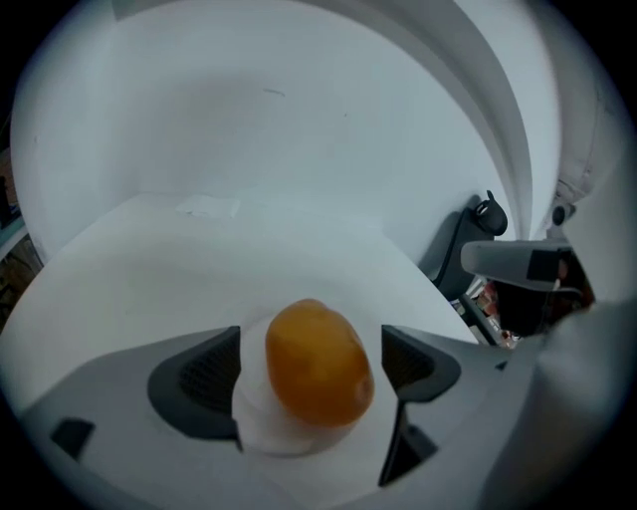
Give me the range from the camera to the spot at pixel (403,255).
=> 414 mm.
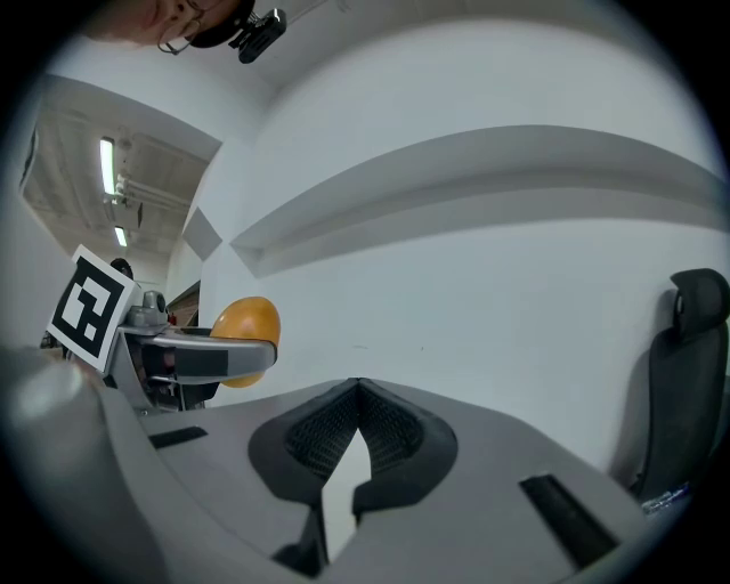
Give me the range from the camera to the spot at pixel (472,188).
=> 381 mm.
